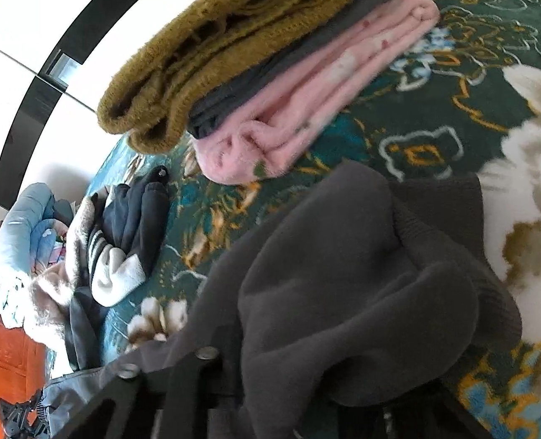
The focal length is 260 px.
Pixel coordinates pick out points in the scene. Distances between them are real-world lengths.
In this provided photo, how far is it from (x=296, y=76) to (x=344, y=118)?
5.1 cm

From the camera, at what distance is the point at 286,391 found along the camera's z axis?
0.212ft

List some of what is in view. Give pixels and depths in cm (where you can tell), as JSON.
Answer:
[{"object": "floral blanket", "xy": [521, 160]}, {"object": "olive sweater", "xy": [237, 39], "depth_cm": 14.6}]

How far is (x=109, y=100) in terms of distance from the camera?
0.144 metres

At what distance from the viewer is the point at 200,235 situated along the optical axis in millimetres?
239

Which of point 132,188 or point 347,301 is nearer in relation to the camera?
point 347,301

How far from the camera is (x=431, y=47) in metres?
0.153

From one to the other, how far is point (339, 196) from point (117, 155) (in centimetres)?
121.1

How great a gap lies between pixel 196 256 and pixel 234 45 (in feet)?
0.591

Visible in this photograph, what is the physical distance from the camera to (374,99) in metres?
0.172

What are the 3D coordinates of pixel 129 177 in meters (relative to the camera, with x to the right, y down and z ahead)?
(-0.367, -0.117, 0.595)

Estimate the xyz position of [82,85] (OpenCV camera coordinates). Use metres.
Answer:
(-1.222, -0.911, 1.172)

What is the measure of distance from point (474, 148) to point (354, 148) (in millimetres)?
82

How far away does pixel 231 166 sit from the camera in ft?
0.650

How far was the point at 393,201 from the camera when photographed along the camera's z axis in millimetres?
108

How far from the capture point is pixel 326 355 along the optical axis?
6.6 centimetres

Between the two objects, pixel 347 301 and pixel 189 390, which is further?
pixel 347 301

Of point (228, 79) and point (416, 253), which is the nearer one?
point (416, 253)
